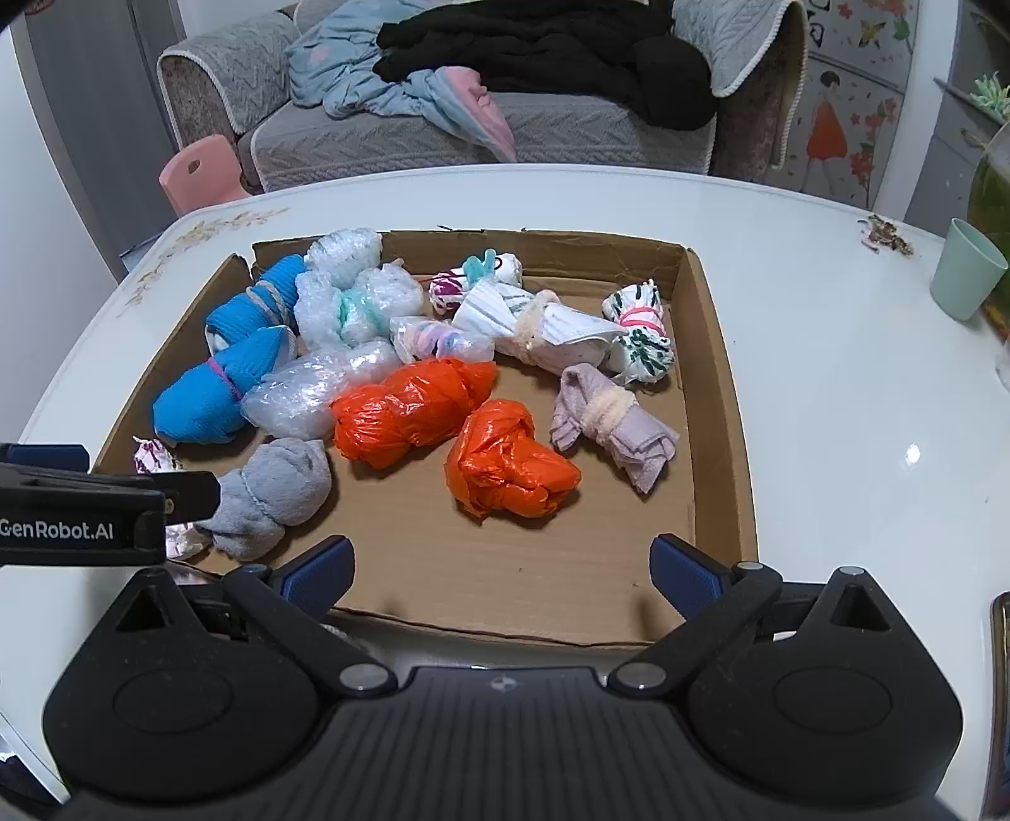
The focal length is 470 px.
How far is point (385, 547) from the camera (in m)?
0.205
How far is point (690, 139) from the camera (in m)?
0.859
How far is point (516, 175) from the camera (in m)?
0.414
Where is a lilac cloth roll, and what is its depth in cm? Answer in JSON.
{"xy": [613, 424], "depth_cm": 20.3}
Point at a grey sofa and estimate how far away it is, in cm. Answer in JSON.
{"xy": [442, 139], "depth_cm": 91.6}
